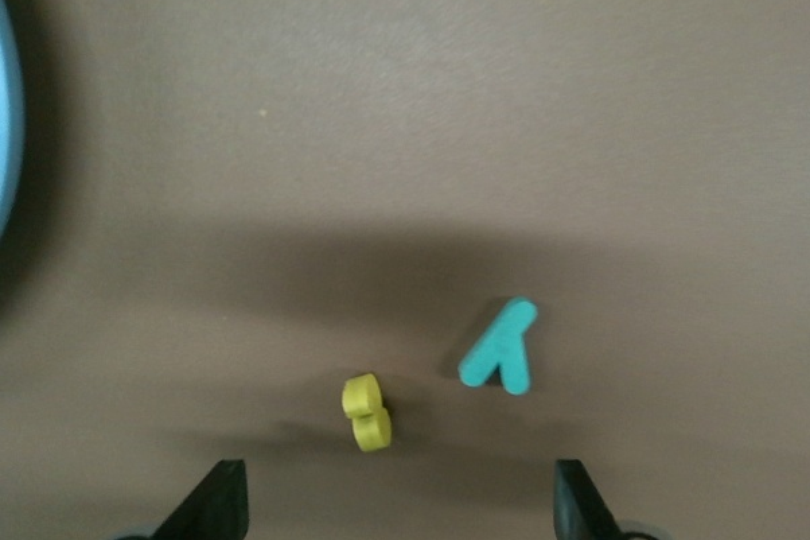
### Move the jaws to point at the blue plate at column 14, row 170: how far each way?
left 10.2 cm; up 9.2 cm

### If I'm looking through this camera, how far away is the blue plate at column 14, row 170?
13.8 cm

